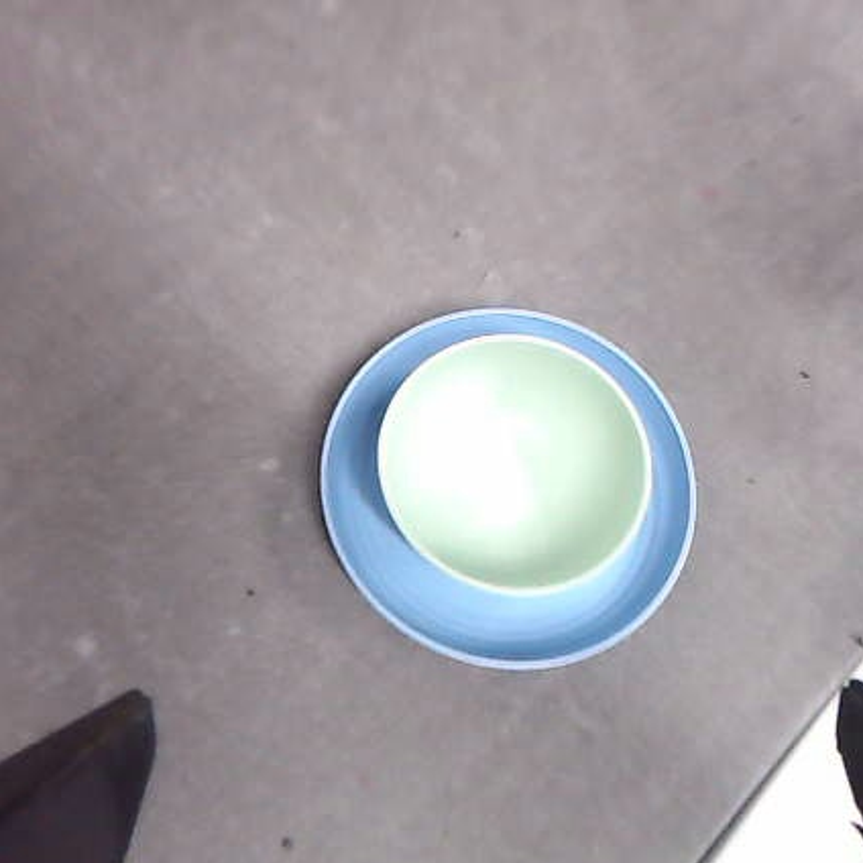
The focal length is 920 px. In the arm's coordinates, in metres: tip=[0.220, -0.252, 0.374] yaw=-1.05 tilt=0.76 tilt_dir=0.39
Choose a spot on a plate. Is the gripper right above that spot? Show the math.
Plate: at (359, 534)
Going straight down, the gripper lands at: (415, 831)
Gap right in the image ≈ -0.034 m
Gap up in the image ≈ 0.144 m
Image right, in the arm's axes = (cos(yaw), sin(yaw)) = (cos(-1.05), sin(-1.05)) = (0.498, -0.867)
Image up, in the arm's axes = (-sin(yaw), cos(yaw)) = (0.867, 0.498)
Move = gap right · image right + gap up · image up = -0.034 · (0.498, -0.867) + 0.144 · (0.867, 0.498) = (0.108, 0.101) m
Goal = tip + move = (0.220, -0.252) + (0.108, 0.101) = (0.328, -0.151) m
Length of the move = √(0.108² + 0.101²) = 0.148 m
Lined up (within 0.02 m)? 0.148 ≥ 0.02, so no
